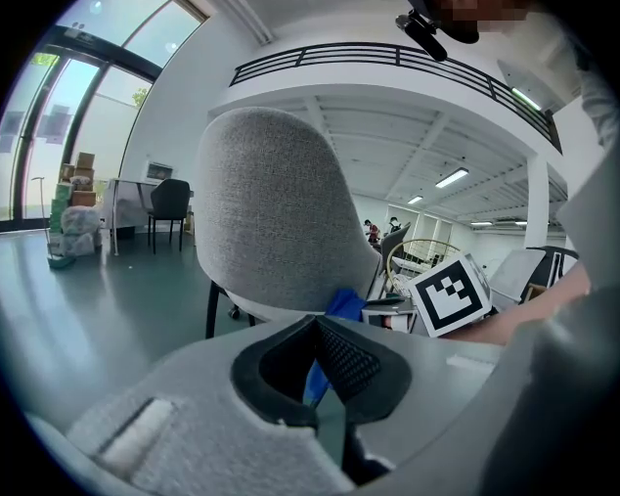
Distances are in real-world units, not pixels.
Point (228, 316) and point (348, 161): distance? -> The real-world distance between point (228, 316) and point (348, 161) is approximately 14.2ft.
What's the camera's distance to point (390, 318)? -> In camera coordinates, point (390, 318) has a depth of 0.5ft.
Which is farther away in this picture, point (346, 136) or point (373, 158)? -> For point (346, 136) versus point (373, 158), the deeper object is point (373, 158).
